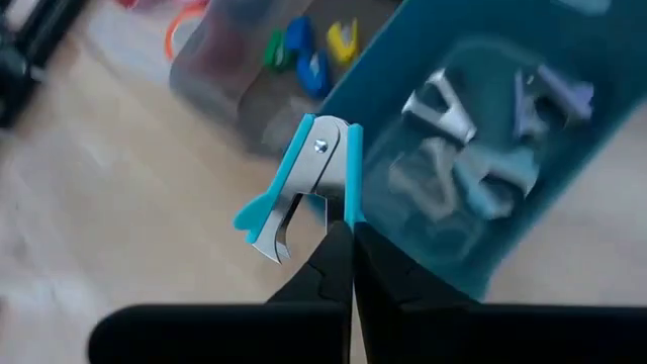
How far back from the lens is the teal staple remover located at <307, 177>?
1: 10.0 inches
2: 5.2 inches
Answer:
2
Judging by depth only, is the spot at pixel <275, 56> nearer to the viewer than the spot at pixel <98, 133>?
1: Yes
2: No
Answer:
1
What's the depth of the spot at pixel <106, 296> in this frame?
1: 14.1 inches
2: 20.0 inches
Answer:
1
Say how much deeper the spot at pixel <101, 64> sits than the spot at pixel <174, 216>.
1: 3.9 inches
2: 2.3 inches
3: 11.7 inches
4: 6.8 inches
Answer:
1
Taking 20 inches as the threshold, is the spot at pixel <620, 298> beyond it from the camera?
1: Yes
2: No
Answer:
2
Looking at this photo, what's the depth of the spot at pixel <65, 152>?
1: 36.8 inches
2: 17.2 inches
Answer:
2
